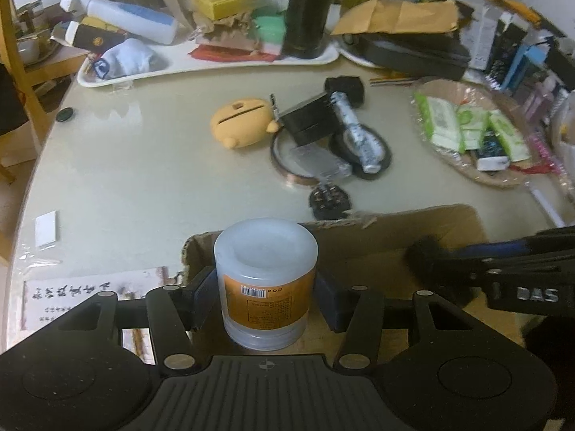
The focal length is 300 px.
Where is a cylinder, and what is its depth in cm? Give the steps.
Position in the image: (265, 258)
Edge pixels: (219, 290), (314, 278)
Apparent span = sqrt((314 - 219)**2 + (290 - 278)**2) = 96 px
Actual span ~ 4.6 cm
Depth = focal length * actual span / apparent span = 300 * 4.6 / 96 = 14.4 cm
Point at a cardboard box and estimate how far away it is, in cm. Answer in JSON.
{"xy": [362, 250], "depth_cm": 24.5}
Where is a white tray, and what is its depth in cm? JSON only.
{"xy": [176, 57], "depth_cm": 41.9}
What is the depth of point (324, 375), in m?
0.06
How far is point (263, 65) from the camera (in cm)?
42.1
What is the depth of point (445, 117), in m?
0.34
